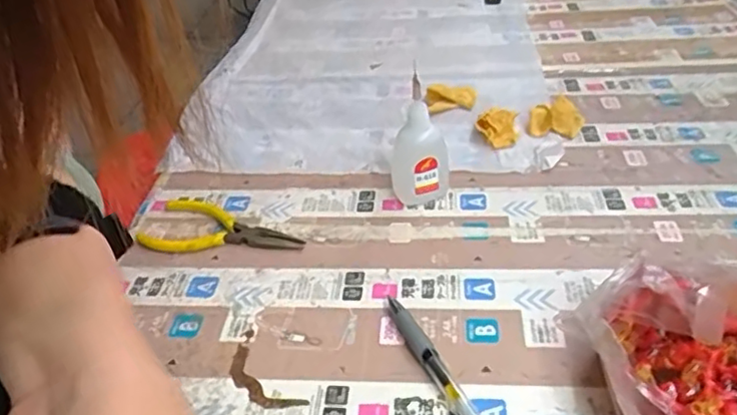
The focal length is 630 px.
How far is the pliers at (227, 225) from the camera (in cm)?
48.9
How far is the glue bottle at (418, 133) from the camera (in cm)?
47.9
